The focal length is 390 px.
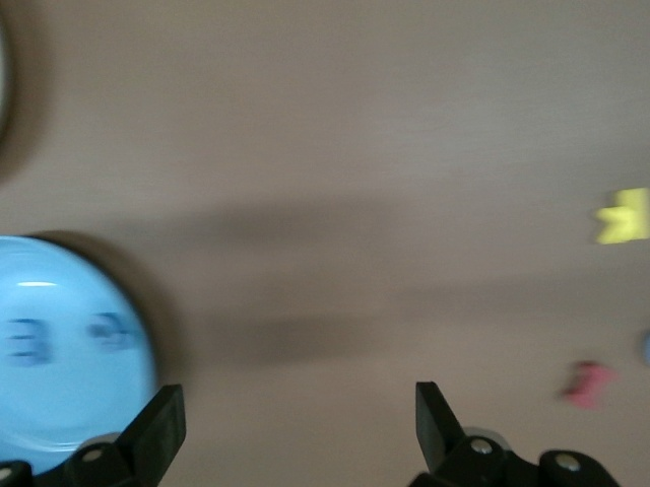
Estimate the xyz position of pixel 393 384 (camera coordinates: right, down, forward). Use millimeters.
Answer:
(49, 102, 287)

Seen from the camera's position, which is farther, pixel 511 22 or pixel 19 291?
pixel 19 291

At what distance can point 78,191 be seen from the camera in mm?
289

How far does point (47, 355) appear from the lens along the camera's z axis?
301 mm

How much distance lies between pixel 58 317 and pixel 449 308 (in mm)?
290

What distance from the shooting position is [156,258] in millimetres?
290

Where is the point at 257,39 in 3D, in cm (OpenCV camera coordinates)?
(-4.6, -13.7, 25.9)

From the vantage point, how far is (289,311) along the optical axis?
0.941 feet

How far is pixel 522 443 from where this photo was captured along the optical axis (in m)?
0.284

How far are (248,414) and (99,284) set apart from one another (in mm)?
149

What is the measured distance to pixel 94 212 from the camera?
0.951 ft

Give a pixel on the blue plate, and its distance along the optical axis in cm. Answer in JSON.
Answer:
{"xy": [61, 407], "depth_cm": 30.8}

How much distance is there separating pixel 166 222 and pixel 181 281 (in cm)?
4.5

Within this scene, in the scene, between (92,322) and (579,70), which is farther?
(92,322)

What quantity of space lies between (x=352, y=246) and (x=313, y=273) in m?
0.034

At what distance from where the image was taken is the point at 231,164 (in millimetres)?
274

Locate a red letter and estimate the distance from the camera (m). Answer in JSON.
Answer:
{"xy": [589, 383], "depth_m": 0.272}

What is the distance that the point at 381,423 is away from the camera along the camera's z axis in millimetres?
293

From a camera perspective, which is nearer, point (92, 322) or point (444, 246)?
point (444, 246)
